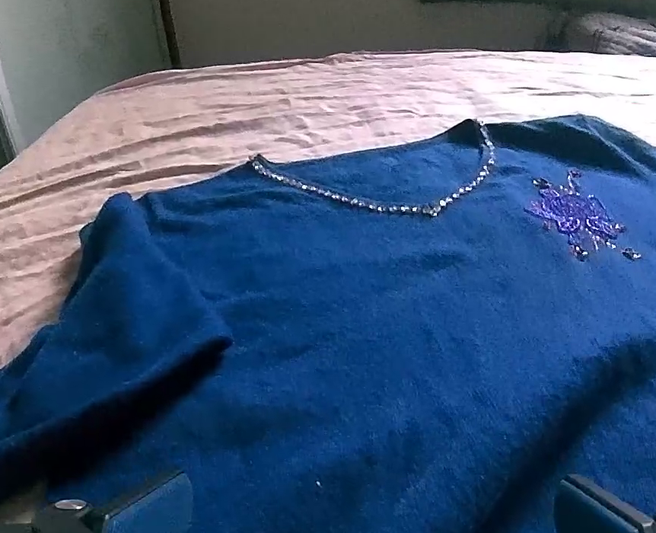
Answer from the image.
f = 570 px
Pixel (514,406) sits 8.0 in from the camera.
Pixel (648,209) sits 13.4 in from the camera.
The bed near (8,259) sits 15.2 in from the camera.
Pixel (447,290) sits 11.3 in from the camera.
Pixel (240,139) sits 20.6 in from the camera.
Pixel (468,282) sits 11.5 in from the camera.
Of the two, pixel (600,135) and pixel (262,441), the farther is pixel (600,135).
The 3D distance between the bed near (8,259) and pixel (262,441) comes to 11.4 in.
